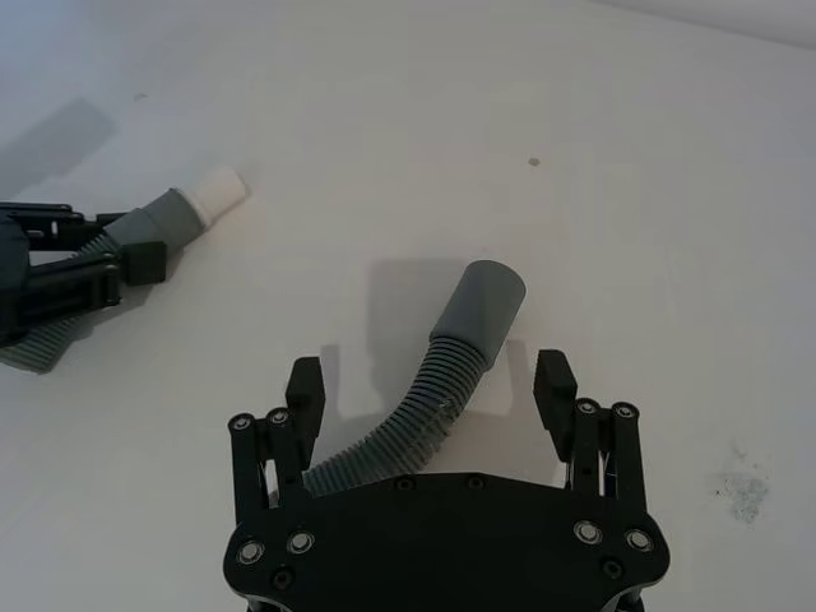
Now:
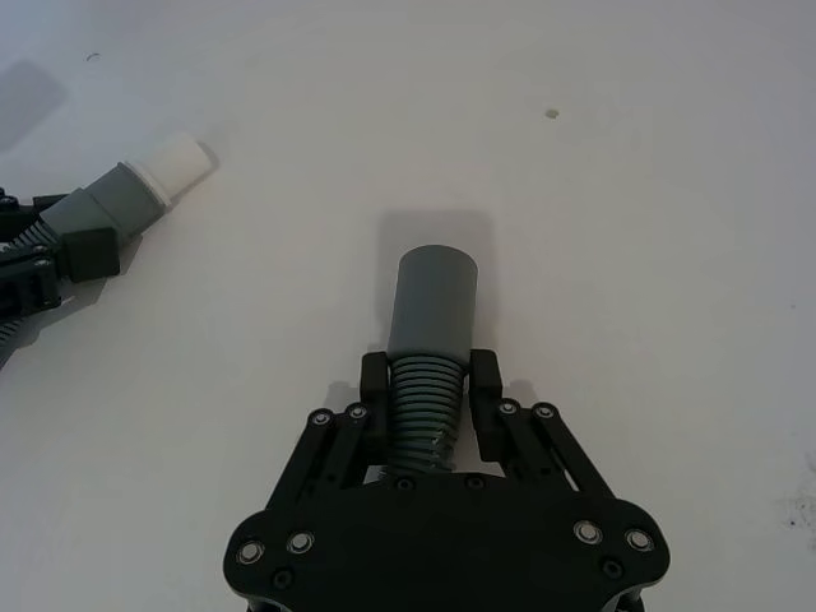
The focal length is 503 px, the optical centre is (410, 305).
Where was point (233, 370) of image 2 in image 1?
[263, 365]
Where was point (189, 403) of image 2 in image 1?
[224, 392]
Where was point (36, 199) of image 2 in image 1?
[99, 216]
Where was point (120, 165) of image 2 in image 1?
[171, 190]
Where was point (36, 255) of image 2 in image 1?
[105, 260]
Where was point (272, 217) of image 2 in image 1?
[298, 239]
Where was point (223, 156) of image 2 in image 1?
[256, 186]
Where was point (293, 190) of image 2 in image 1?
[317, 217]
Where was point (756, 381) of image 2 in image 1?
[694, 382]
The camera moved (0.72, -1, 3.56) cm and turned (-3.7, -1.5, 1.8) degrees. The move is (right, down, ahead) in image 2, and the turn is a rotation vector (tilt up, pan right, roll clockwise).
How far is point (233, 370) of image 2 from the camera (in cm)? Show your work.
Same point in image 1: (263, 365)
Lens distortion: small
Without the rotation = (263, 365) rotated by (3.7, 1.5, -1.8) degrees = (279, 336)
Disparity in x = 279 - 233 = 46 px
Pixels from centre = 279 - 410 = -131 px
Depth = (focal length * move right - pixels from centre * move ahead) / disparity = (503 * 0.72 - (-131) * 3.56) / 46 = (362.16 - (-466.36)) / 46 = 828.52 / 46 = 18.0 cm
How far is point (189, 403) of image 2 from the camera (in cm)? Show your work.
Same point in image 1: (224, 392)
Lens distortion: small
Without the rotation = (224, 392) rotated by (3.7, 1.5, -1.8) degrees = (243, 364)
Disparity in x = 243 - 189 = 54 px
Pixels from centre = 243 - 410 = -167 px
Depth = (focal length * move right - pixels from centre * move ahead) / disparity = (503 * 0.72 - (-167) * 3.56) / 54 = (362.16 - (-594.52)) / 54 = 956.68 / 54 = 17.7 cm
